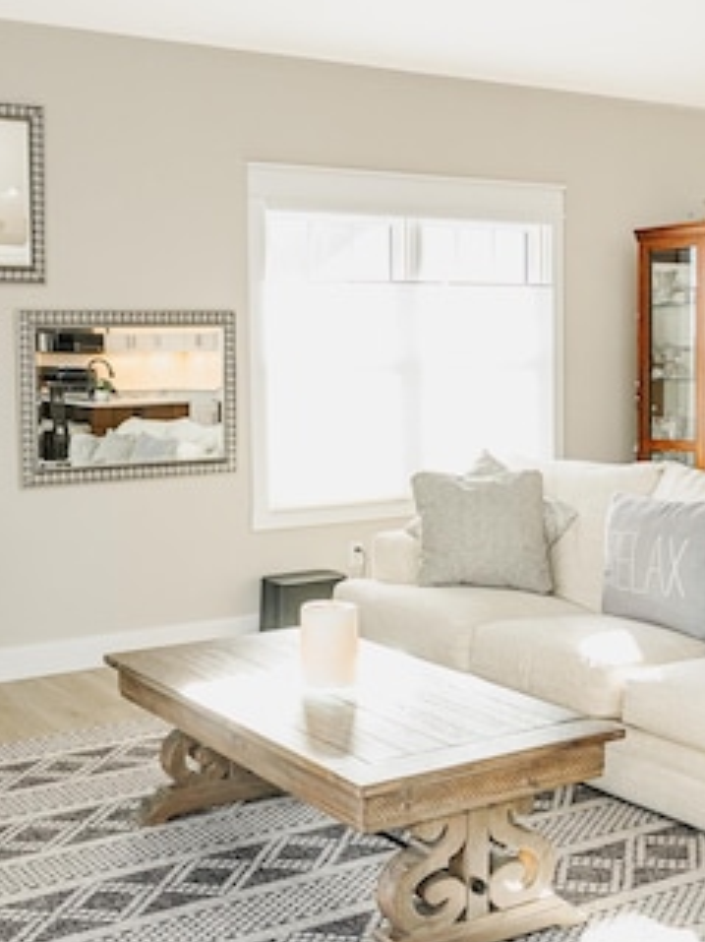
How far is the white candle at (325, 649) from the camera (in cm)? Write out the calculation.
Edge pixels: (329, 599), (329, 690)
Actual size ~ 21.4 cm
Apparent size = 690 - 599 = 91 px
Focal length ~ 1310 px
Distance = focal length * actual size / apparent size = 1310 * 21.4 / 91 = 308.1 cm
